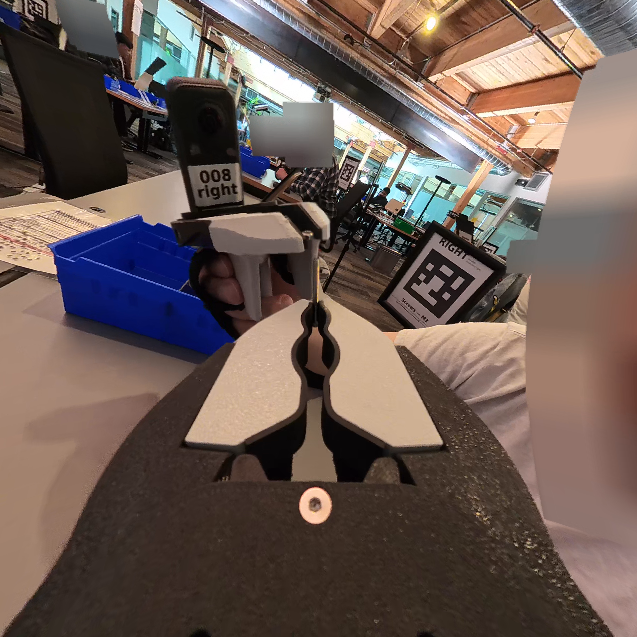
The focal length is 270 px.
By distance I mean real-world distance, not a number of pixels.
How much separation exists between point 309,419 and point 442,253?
630 millimetres

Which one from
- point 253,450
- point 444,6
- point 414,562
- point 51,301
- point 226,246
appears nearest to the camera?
point 414,562

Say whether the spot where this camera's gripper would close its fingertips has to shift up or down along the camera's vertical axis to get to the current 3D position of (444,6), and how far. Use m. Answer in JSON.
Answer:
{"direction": "up", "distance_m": 4.263}

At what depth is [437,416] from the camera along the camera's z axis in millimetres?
71

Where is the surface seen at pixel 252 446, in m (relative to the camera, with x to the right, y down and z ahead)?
(-0.016, 0.031, 0.064)

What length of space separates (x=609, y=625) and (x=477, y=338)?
10.88 inches

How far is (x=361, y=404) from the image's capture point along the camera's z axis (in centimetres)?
7.4

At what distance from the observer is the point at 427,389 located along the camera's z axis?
0.260 feet

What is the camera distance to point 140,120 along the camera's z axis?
3.885 meters

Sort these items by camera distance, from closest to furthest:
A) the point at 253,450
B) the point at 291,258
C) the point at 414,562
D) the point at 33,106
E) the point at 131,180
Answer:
the point at 414,562 → the point at 253,450 → the point at 291,258 → the point at 33,106 → the point at 131,180

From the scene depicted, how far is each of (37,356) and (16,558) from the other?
0.208 meters

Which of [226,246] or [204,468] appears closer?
[204,468]

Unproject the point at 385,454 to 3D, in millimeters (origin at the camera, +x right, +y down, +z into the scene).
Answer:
(16, 32, 63)

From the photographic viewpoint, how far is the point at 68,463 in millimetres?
246

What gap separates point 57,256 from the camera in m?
0.325

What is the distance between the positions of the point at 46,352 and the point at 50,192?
0.929m

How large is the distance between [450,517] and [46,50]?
4.670ft

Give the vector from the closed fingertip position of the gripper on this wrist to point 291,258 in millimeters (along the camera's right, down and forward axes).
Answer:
(-16, -30, 27)

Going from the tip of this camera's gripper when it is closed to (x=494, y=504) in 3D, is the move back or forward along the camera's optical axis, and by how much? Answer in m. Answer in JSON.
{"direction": "back", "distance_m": 0.091}

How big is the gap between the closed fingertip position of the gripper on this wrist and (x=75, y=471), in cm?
28.3

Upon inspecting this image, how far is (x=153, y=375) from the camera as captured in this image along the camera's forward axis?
0.356 m

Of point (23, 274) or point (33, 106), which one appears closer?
point (23, 274)

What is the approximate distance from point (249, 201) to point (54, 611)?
1835 mm

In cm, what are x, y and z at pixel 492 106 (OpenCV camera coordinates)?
(311.1, -378.9, 478.7)

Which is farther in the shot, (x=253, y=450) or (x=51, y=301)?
(x=51, y=301)

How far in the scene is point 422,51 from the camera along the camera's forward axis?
4801mm

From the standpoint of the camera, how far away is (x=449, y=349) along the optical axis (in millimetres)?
388
